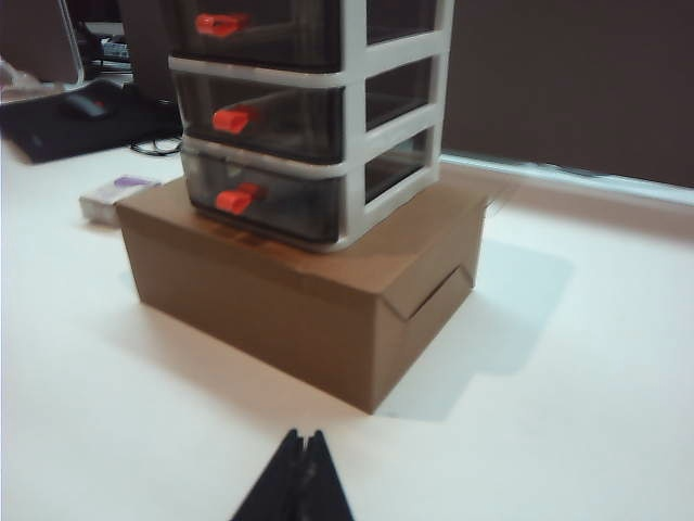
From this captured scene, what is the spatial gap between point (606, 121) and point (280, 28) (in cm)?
47.8

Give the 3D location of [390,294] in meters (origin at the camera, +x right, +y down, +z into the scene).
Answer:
(0.021, 0.020, 0.280)

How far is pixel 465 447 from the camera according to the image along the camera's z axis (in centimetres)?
29.1

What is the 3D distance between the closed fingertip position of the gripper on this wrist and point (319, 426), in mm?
219

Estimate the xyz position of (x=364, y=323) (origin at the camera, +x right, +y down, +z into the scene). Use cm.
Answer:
(0.6, 3.6, 27.4)

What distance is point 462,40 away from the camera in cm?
63.7

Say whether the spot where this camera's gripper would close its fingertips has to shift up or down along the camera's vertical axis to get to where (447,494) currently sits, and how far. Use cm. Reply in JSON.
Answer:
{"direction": "down", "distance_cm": 8.9}

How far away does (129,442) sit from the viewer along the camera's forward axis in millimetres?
295

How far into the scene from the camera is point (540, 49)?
0.593 m

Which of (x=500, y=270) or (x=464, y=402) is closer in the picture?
(x=464, y=402)

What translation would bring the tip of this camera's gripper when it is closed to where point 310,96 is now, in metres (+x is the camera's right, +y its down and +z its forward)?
(-0.014, -0.124, 0.167)

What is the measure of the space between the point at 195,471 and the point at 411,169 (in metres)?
0.249

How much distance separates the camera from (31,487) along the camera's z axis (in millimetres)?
269

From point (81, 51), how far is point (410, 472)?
149.5 cm

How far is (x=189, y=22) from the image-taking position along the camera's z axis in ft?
0.915

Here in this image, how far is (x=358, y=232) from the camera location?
31.6cm

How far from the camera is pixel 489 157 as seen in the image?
27.92 inches

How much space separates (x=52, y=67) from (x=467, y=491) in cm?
135.4

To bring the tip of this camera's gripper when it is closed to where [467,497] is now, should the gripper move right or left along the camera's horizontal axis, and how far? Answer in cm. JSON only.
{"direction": "right", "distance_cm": 7.0}

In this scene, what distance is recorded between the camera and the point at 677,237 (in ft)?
1.692

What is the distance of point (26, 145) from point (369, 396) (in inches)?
28.37

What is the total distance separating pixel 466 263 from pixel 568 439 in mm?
145

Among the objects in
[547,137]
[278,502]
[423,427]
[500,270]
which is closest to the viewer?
[278,502]

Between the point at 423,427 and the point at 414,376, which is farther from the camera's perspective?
the point at 414,376

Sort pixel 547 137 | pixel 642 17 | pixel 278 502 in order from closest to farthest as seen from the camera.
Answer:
pixel 278 502
pixel 642 17
pixel 547 137

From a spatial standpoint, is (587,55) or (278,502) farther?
(587,55)

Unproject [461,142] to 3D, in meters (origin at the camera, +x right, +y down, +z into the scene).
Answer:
(0.153, -0.165, 0.700)
